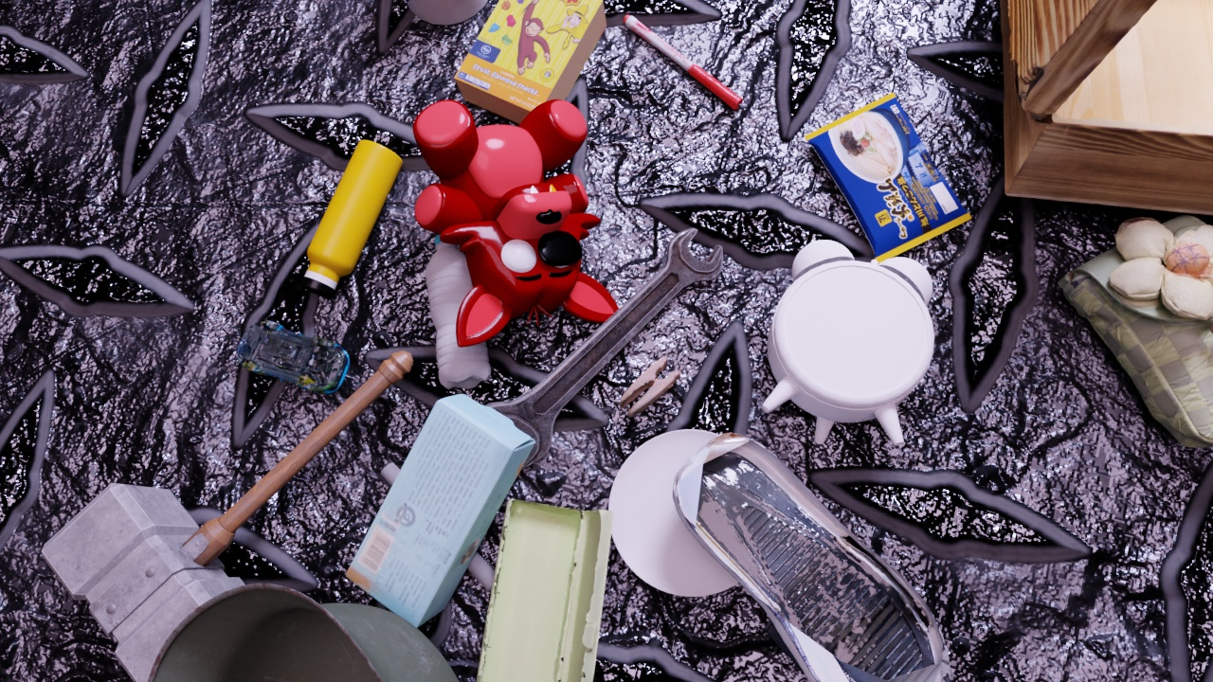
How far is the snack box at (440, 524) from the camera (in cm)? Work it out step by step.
Edge pixels: (494, 409), (384, 605)
Physical size across the view ≈ 17.9 cm
Size in pixels = √((494 − 384)² + (605 − 409)²) = 225 px
Focal length ≈ 870 px
Distance = focal length × physical size / size in pixels = 870 × 17.9 / 225 = 69.2 cm
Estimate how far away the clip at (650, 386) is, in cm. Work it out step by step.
Edge pixels: (627, 415), (676, 369)
Physical size across the view ≈ 5.7 cm
Size in pixels = √((676 − 627)² + (415 − 369)²) = 67 px
Distance = focal length × physical size / size in pixels = 870 × 5.7 / 67 = 74.0 cm
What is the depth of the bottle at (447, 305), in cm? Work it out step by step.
Edge pixels: (447, 243), (466, 389)
Physical size across the view ≈ 12.8 cm
Size in pixels = √((466 − 447)² + (389 − 243)²) = 147 px
Distance = focal length × physical size / size in pixels = 870 × 12.8 / 147 = 75.8 cm
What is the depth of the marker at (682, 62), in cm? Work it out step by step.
Edge pixels: (624, 18), (739, 105)
Physical size across the view ≈ 13.5 cm
Size in pixels = √((739 − 624)² + (105 − 18)²) = 144 px
Distance = focal length × physical size / size in pixels = 870 × 13.5 / 144 = 81.6 cm
